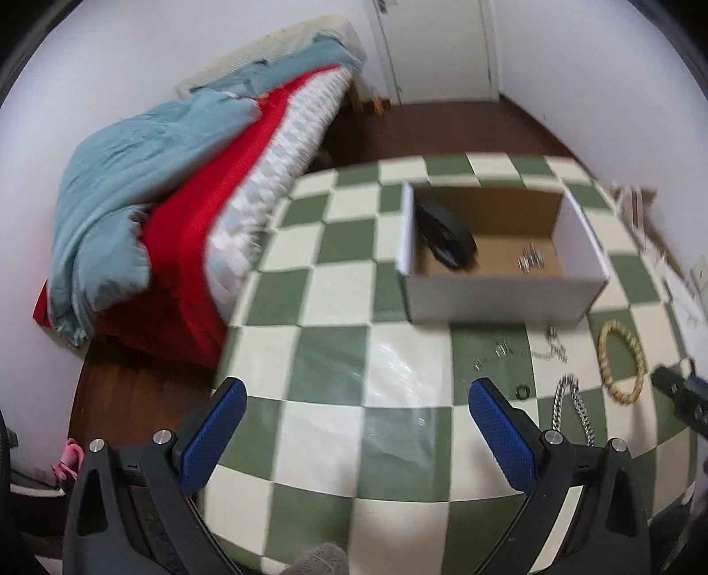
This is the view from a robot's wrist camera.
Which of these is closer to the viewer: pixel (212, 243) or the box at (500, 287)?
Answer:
box at (500, 287)
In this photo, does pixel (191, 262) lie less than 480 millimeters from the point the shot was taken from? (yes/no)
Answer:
Yes.
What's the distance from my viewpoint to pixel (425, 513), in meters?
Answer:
0.155
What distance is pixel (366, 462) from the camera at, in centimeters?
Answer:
19.0
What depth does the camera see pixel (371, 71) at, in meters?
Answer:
1.556
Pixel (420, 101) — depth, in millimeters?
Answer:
1751
